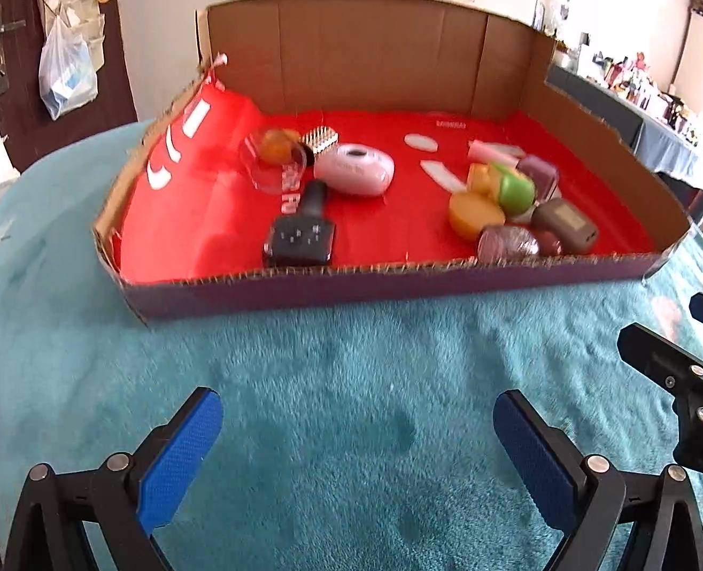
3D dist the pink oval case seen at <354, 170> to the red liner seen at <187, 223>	10.5 cm
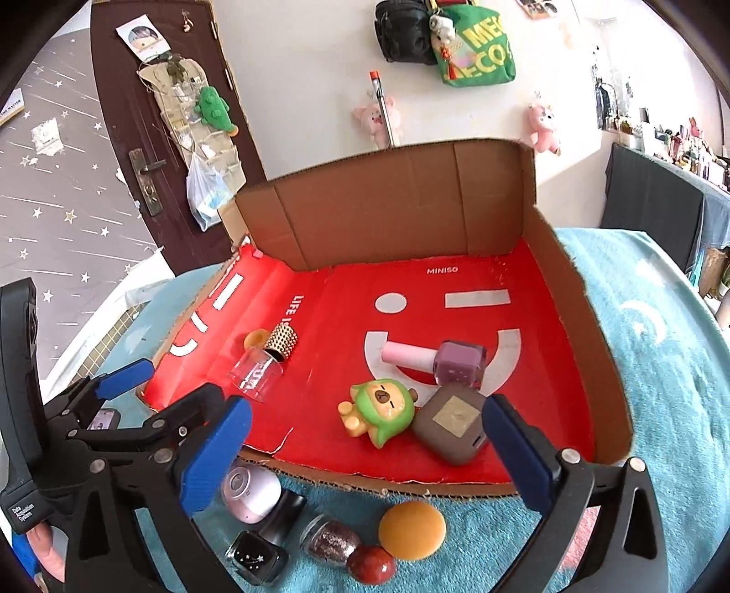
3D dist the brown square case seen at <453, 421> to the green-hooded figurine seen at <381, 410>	4.6 cm
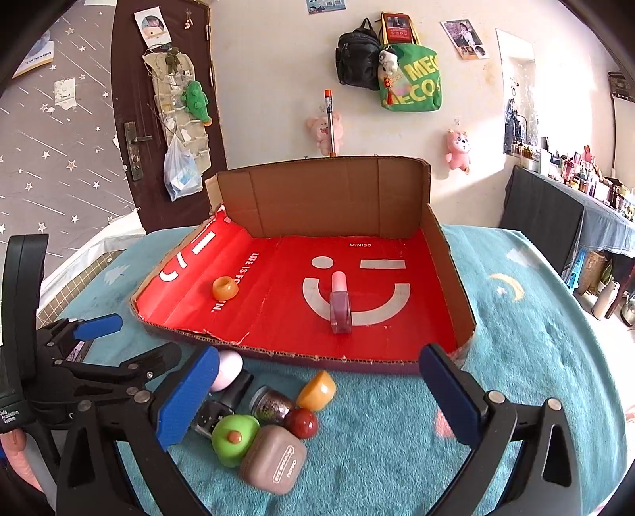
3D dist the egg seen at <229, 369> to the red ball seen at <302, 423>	8.0 cm
